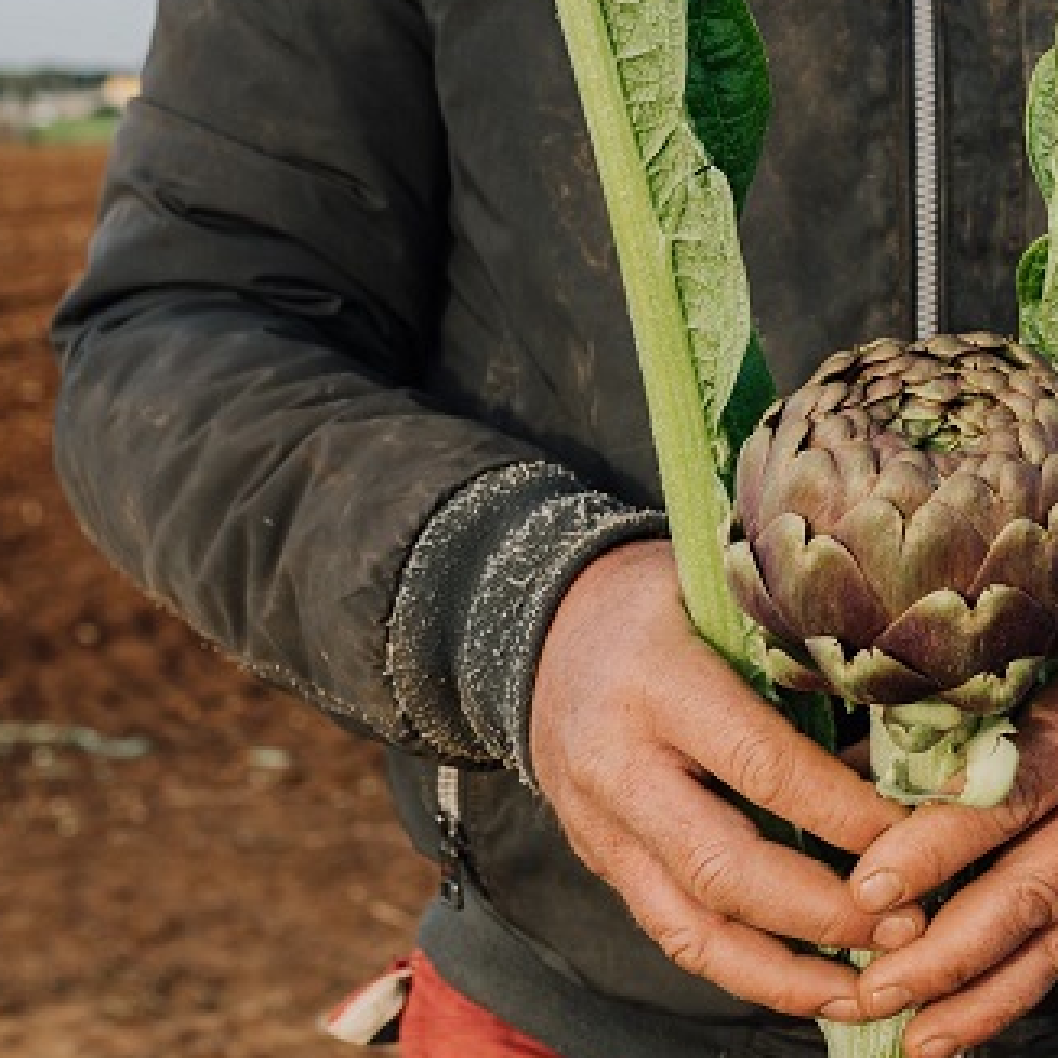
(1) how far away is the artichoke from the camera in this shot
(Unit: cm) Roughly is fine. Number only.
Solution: 77
